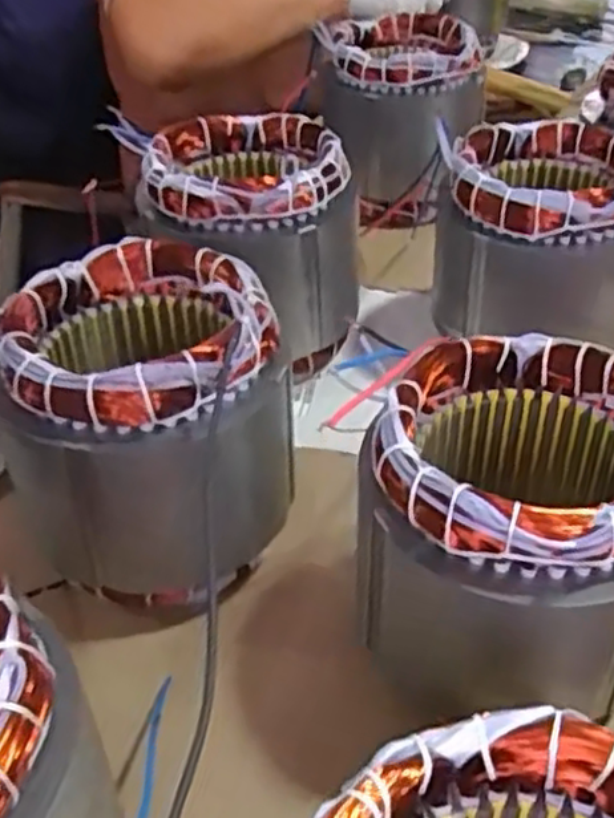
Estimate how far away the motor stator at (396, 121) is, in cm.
84.8
